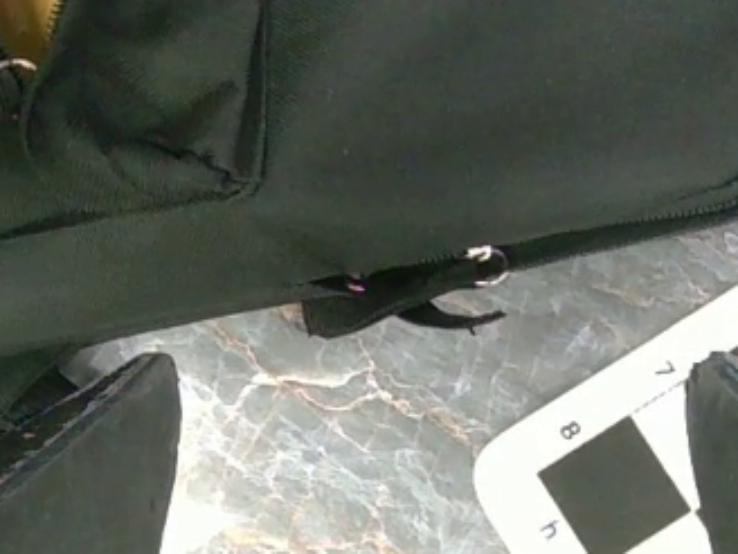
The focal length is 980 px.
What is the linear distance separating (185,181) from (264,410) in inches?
5.06

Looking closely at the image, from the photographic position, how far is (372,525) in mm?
327

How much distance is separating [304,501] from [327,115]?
15.4cm

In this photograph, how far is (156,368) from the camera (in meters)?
0.14

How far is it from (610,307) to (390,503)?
0.325 feet

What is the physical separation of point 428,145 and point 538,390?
0.406 feet

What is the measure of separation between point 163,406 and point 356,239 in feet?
0.37

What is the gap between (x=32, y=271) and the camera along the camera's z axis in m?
0.27

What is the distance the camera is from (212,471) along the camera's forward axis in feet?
1.10

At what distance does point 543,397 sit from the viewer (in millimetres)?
324

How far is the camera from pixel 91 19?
219 mm

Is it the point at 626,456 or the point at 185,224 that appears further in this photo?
the point at 626,456

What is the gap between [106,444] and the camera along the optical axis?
11.8cm

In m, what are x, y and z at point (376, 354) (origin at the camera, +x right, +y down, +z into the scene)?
(0.003, 0.026, 0.334)

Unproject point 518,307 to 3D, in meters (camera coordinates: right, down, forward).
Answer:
(0.051, 0.010, 0.328)

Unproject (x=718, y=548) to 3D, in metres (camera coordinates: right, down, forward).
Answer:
(0.048, 0.037, 0.130)

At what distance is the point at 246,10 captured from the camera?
231 millimetres

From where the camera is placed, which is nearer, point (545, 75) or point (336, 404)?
point (545, 75)

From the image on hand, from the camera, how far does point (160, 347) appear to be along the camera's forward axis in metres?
0.34

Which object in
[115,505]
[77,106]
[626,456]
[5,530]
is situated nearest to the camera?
[5,530]

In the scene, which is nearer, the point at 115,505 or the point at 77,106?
the point at 115,505

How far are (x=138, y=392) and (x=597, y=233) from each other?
15.1cm

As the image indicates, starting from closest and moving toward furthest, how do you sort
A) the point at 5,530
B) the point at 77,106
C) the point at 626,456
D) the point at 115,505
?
the point at 5,530
the point at 115,505
the point at 77,106
the point at 626,456
